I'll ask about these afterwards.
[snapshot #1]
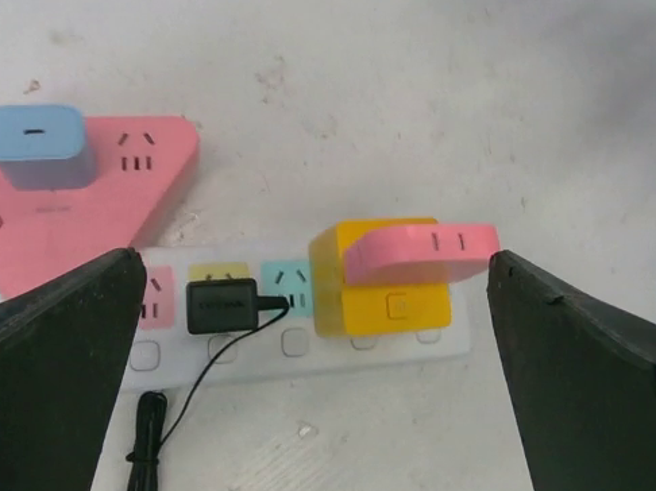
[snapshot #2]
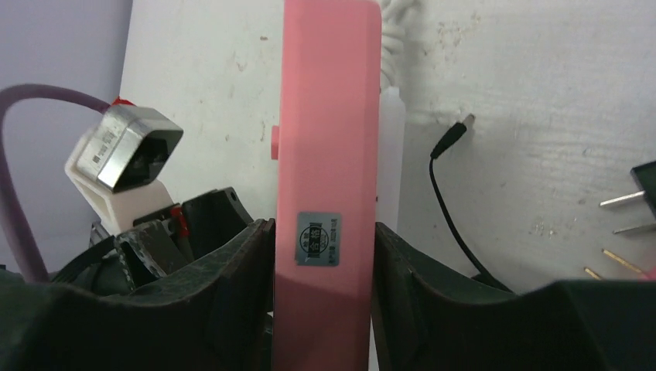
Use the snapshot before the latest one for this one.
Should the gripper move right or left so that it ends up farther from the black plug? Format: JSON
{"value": "right"}

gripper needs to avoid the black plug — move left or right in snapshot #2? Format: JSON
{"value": "left"}

